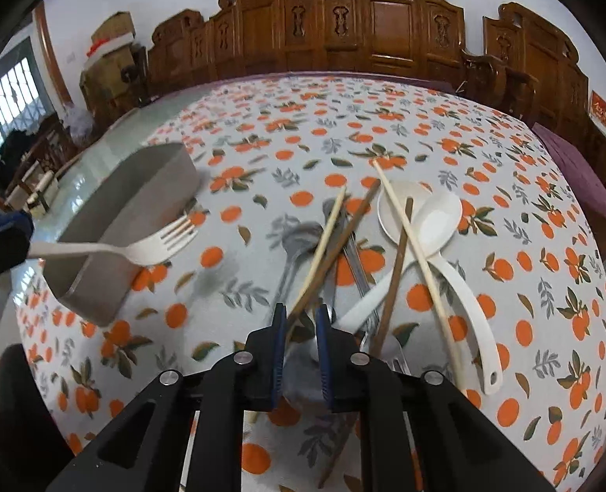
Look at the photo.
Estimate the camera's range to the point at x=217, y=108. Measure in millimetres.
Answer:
441 mm.
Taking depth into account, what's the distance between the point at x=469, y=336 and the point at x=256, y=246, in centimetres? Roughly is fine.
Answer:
17 cm.
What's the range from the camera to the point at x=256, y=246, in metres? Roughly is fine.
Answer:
0.19 m.
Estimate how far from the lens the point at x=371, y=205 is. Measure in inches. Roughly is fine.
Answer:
8 in.
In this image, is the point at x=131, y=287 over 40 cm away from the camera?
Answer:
No.
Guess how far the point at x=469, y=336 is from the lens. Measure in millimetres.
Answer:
126 mm.
